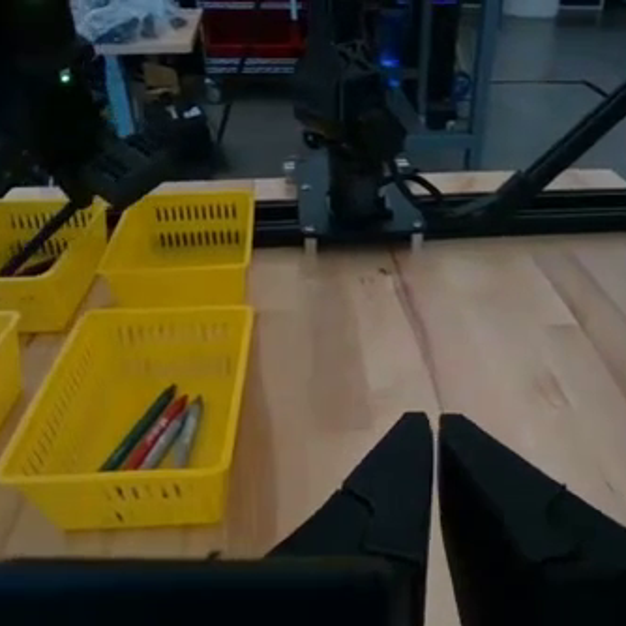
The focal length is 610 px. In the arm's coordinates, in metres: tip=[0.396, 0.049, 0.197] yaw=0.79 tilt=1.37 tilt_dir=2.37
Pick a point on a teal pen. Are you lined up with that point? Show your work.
Teal pen: pixel (182, 448)
Spot straight below the gripper: below the picture
Offset right in the picture ≈ -0.140 m
Offset up in the picture ≈ 0.201 m
Picture right, in the arm's axes = (cos(yaw), sin(yaw)) = (cos(0.79), sin(0.79)) = (0.704, 0.710)
Picture up, in the arm's axes = (-sin(yaw), cos(yaw)) = (-0.710, 0.704)
Move = offset right * picture right + offset up * picture up = -0.140 * (0.704, 0.710) + 0.201 * (-0.710, 0.704) = (-0.241, 0.042) m
Goal = tip + move = (0.396, 0.049) + (-0.241, 0.042) = (0.155, 0.091) m
Length of the move = sqrt((-0.241)^2 + 0.042^2) = 0.245 m
Lined up (within 0.02 m)? 0.245 >= 0.02, so no
